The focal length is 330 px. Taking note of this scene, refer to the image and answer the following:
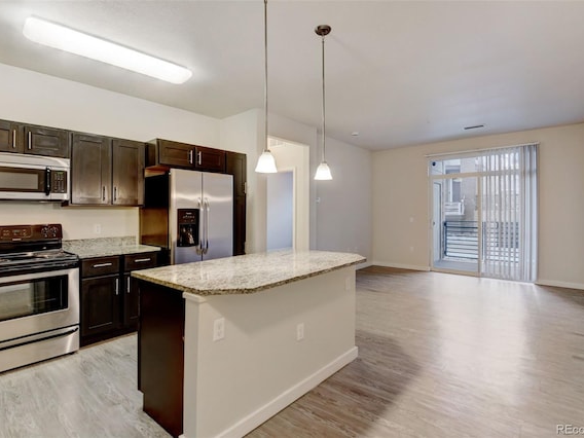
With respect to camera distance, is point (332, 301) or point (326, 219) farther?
point (326, 219)

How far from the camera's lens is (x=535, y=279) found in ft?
19.3

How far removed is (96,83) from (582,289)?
25.5ft

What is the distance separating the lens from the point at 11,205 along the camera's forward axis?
3.23 meters

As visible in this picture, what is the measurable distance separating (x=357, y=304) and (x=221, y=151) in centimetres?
283

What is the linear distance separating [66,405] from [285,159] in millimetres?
4899

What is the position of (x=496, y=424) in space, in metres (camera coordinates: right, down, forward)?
(1.29, 1.30, 2.05)

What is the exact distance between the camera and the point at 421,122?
5.41 metres

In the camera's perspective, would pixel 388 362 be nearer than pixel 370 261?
Yes

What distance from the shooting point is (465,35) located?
277cm

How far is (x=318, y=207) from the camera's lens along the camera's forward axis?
241 inches

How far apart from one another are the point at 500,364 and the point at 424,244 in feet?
14.9

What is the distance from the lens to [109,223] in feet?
12.9

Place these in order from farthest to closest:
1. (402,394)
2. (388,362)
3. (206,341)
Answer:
(388,362) → (402,394) → (206,341)

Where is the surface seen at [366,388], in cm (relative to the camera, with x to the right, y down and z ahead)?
(57, 129, 248)

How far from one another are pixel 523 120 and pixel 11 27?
6592mm

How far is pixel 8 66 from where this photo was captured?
327 cm

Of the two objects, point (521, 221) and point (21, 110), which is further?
point (521, 221)

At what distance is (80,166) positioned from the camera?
3414 mm

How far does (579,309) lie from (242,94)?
5.27 m

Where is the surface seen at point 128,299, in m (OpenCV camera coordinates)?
(-1.74, 0.86, 3.48)

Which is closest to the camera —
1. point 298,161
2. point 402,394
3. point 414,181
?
point 402,394

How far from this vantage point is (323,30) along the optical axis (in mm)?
2674
